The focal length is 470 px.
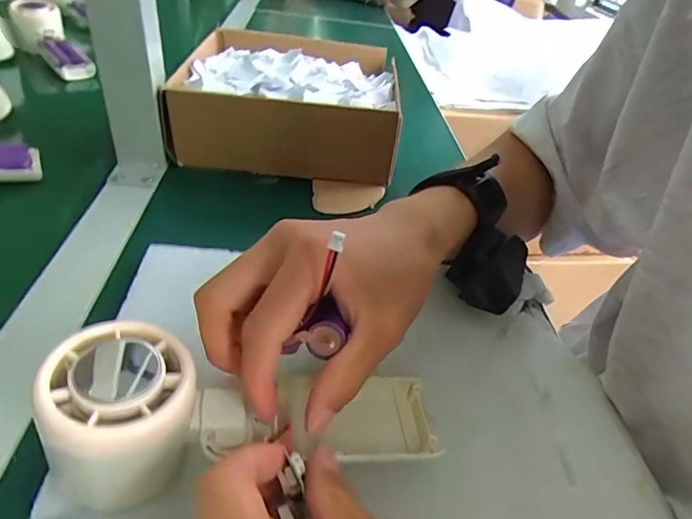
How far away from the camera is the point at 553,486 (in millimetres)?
222

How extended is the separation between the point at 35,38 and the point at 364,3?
2.605ft

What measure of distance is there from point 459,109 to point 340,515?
0.806 metres

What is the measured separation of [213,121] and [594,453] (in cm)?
36.6

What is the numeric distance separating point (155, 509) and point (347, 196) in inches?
11.26

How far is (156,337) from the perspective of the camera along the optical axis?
0.195 meters

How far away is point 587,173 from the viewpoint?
320 millimetres

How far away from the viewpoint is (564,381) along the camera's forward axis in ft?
0.886

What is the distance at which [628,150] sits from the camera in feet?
0.866

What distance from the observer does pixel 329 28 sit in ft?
3.205

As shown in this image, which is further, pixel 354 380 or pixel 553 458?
pixel 553 458

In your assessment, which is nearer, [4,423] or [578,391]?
[4,423]

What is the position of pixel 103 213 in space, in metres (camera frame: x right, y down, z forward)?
(-0.187, -0.036, 0.363)

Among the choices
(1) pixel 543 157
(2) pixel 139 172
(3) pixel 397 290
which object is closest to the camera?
(3) pixel 397 290

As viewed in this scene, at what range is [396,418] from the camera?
23.3 centimetres

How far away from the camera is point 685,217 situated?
0.214 meters

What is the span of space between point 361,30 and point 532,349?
95.0 cm

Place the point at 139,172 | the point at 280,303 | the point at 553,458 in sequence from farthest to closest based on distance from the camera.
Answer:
the point at 139,172 > the point at 553,458 > the point at 280,303

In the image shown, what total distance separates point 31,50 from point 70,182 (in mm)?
225

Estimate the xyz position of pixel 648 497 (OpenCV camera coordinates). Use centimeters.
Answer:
(14.3, 11.2, 22.1)

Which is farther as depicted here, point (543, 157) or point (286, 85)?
point (286, 85)

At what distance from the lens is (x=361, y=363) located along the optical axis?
204 mm

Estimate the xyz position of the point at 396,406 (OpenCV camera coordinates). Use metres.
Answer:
(0.025, 0.074, 0.237)
